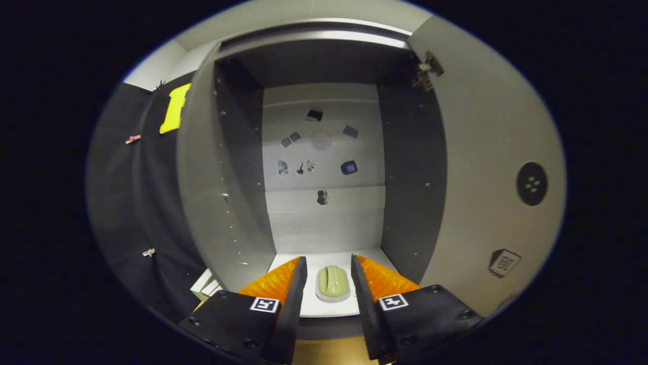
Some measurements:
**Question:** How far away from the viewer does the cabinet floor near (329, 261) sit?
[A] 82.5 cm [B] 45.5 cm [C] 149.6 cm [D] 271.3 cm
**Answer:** [B]

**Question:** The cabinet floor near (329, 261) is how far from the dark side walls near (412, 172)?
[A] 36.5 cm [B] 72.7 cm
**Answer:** [A]

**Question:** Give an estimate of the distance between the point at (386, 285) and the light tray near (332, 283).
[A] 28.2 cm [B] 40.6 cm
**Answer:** [A]

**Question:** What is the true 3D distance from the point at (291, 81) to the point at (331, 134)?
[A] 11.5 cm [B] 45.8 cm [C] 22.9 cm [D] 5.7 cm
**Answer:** [C]

